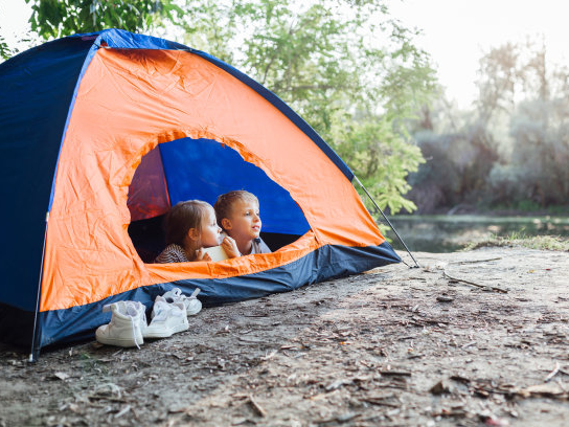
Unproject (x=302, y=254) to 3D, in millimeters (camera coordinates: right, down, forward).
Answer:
(125, 282, 3428)

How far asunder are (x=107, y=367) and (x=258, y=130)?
199cm

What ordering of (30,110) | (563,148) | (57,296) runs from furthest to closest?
(563,148)
(30,110)
(57,296)

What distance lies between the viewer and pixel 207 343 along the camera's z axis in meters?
2.27

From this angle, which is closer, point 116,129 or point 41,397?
point 41,397

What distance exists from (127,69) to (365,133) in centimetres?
529

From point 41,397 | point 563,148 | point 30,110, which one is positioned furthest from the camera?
point 563,148

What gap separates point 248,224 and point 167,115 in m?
1.02

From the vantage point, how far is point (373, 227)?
3.90 m

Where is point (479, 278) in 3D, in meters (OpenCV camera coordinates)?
(1.34, 0.45, 3.44)

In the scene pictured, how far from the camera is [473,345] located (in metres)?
2.07

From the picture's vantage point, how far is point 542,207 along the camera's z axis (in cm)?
1595

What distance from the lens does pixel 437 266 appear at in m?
3.98

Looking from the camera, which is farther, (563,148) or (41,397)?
(563,148)

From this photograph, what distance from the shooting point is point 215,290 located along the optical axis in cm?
296

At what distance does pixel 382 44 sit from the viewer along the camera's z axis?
7.95 metres

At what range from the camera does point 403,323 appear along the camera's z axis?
2.42 meters

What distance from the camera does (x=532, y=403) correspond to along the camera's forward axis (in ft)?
5.03

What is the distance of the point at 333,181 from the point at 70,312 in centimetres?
213

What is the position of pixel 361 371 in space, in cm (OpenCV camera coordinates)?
(28, 58, 185)

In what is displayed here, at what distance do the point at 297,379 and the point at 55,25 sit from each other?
155 inches

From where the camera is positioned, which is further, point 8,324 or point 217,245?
point 217,245

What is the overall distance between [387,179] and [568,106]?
531 inches
